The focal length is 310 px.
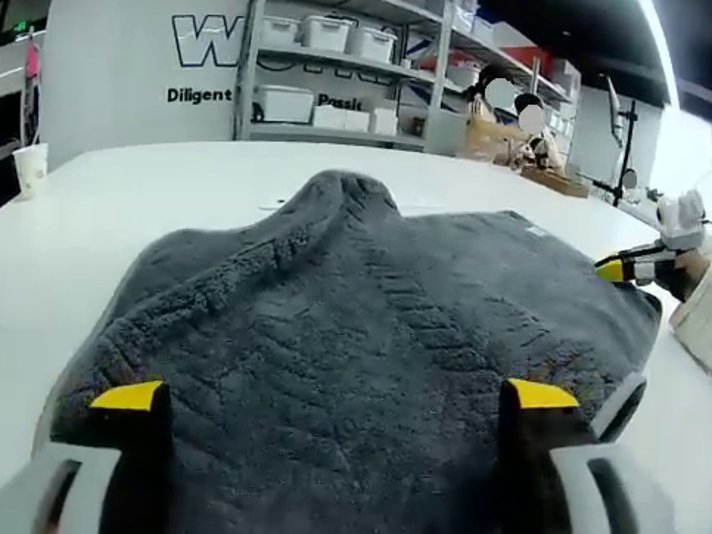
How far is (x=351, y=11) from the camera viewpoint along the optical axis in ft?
6.893

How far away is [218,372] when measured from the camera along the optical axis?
141mm

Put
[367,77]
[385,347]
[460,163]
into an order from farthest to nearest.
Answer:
[367,77] > [460,163] > [385,347]

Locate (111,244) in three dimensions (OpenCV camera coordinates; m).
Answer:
(-0.231, -0.018, 0.228)

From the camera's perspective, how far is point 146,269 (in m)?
0.198

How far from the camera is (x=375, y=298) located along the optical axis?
225 millimetres

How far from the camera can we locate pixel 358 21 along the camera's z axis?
221.0 centimetres

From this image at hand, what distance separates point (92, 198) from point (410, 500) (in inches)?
19.29

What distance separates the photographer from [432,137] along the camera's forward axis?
5.686 feet

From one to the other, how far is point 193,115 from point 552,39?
478.6cm

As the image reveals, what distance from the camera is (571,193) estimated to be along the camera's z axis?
109.3 cm

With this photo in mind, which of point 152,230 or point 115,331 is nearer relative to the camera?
point 115,331

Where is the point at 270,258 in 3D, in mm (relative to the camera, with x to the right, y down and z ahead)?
(-61, -6, 215)

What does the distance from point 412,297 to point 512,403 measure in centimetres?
14.1

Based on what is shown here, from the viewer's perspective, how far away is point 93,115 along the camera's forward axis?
1512 millimetres

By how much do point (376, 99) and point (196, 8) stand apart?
1827 mm

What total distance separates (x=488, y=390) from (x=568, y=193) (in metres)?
1.297

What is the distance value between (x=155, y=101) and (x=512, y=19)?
4393 millimetres

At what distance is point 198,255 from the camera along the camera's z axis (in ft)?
0.745

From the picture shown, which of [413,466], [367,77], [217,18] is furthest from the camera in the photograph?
[367,77]

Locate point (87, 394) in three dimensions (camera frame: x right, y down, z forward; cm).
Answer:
(-12.6, 6.5, 9.8)

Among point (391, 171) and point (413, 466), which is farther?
point (391, 171)

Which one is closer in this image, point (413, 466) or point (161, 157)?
point (413, 466)
